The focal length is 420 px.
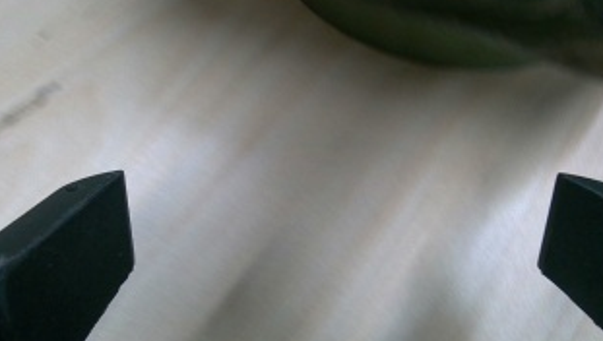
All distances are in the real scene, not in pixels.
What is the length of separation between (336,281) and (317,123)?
5.4 cm

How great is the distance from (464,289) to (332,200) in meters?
0.047

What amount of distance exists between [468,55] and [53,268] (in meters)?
0.141

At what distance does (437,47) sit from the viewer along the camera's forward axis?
0.486 ft

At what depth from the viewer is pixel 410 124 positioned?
0.147 m

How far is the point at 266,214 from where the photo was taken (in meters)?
0.135

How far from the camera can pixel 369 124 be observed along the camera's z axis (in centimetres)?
14.7

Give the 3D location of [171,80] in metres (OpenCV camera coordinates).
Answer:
(-0.048, -0.033, 0.154)

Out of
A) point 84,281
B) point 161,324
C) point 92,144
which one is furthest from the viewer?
point 92,144

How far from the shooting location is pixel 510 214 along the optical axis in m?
0.135

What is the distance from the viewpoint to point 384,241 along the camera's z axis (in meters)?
0.132

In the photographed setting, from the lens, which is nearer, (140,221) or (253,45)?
(140,221)

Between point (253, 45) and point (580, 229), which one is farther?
point (253, 45)

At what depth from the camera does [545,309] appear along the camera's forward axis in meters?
0.123

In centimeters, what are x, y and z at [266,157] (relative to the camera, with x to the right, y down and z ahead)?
(-1.2, -0.4, 14.2)

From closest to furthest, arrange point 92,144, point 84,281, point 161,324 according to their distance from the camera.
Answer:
point 84,281
point 161,324
point 92,144

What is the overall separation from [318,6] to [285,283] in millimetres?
104

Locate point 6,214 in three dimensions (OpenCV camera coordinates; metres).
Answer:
(-0.095, 0.014, 0.133)

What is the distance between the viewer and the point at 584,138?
5.74 inches

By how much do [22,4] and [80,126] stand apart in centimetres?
6.8

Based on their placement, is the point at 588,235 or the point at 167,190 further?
the point at 167,190

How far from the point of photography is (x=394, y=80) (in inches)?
6.09
